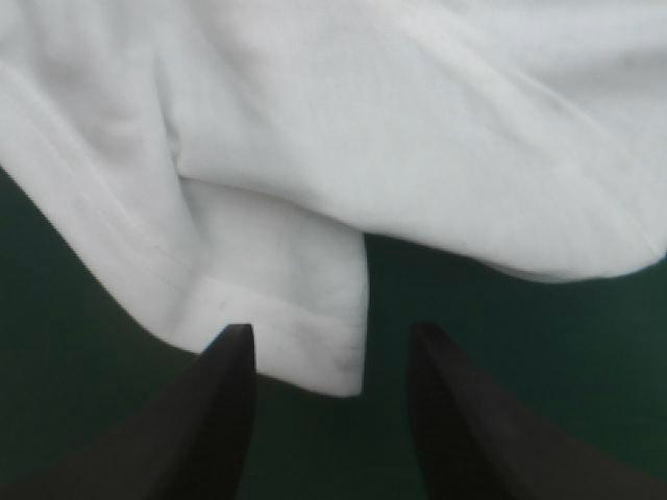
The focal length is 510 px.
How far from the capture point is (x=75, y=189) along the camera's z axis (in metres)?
0.158

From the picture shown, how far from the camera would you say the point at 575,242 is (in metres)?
0.153

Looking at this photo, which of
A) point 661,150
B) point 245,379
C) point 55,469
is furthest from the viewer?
point 661,150

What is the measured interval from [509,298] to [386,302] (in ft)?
0.129

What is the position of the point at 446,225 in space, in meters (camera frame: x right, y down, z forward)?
(0.035, 0.000, 0.152)

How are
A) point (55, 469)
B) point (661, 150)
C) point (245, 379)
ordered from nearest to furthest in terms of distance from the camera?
1. point (55, 469)
2. point (245, 379)
3. point (661, 150)

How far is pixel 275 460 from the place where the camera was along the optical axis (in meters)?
0.189

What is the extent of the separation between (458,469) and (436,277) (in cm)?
8.8

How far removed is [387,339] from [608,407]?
0.080 m

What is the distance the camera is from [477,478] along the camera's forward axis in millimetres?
71

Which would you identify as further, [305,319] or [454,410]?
[305,319]

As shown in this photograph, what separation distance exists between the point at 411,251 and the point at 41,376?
0.135 metres

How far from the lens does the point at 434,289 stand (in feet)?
0.546

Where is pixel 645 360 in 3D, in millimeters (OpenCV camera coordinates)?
(104, 45, 172)

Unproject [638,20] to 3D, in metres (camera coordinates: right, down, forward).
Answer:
(0.081, -0.053, 0.136)

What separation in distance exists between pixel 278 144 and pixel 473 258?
7.0cm

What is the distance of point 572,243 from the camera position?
153mm

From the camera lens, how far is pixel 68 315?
0.569ft

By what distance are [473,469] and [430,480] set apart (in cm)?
3.0

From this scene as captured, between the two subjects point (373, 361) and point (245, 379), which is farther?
point (373, 361)

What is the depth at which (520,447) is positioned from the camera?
7.1 centimetres

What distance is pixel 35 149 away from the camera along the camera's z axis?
0.154 metres

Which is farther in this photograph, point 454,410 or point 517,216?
point 517,216
